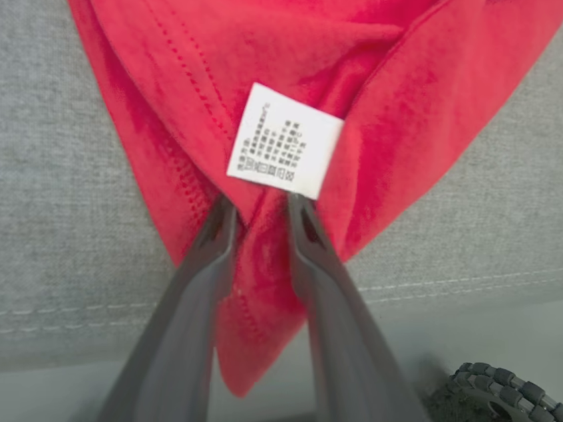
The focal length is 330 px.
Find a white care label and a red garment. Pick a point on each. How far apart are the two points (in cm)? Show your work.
White care label: pixel (289, 133), depth ≈ 9.6 cm
Red garment: pixel (398, 40), depth ≈ 10.1 cm
Offset across the image ≈ 4.6 cm
Depth offset = 10.1 - 9.6 = 0.5 cm
Straight-line distance = √(offset across the image² + depth offset²) = √(4.6² + 0.5²) = 4.6 cm
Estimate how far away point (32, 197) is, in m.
0.087
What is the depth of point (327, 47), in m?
0.098
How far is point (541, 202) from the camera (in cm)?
14.1
